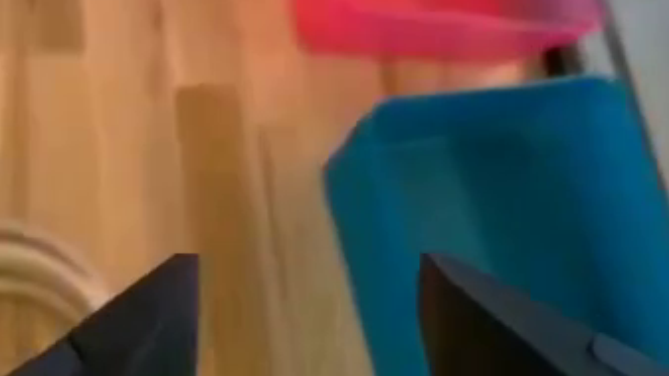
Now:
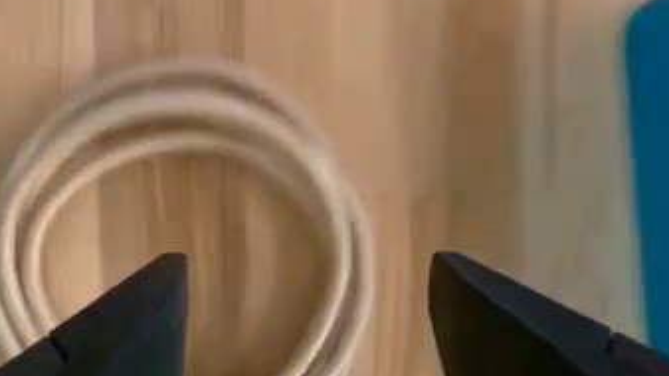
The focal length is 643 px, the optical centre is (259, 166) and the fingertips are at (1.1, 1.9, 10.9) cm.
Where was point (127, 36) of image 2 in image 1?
out of view
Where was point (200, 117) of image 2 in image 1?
out of view
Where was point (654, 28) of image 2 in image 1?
[334, 174]
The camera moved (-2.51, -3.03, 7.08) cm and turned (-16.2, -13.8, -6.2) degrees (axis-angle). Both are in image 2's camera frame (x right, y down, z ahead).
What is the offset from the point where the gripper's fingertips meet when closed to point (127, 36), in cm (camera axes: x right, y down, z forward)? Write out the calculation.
Match in image 1: out of view, so can't triangulate
Estimated depth ≈ 23.1 cm
Right of the camera = (x - centre x) · depth / focal length = (127 - 259) · 23.1 / 643 = -4.7 cm
Down from the camera = (y - centre y) · depth / focal length = (36 - 166) · 23.1 / 643 = -4.7 cm
Offset = (right, down, depth) - fingertips = (-4.7, -4.7, 23.1) - (1.1, 1.9, 10.9) = (-5.8, -6.6, 12.2) cm
Is that point where the fingertips would close? no
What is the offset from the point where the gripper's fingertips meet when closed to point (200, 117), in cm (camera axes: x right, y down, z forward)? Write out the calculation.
Match in image 1: out of view, so can't triangulate
Estimated depth ≈ 23.5 cm
Right of the camera = (x - centre x) · depth / focal length = (200 - 259) · 23.5 / 643 = -2.2 cm
Down from the camera = (y - centre y) · depth / focal length = (117 - 166) · 23.5 / 643 = -1.8 cm
Offset = (right, down, depth) - fingertips = (-2.2, -1.8, 23.5) - (1.1, 1.9, 10.9) = (-3.3, -3.7, 12.6) cm
Is that point where the fingertips would close? no
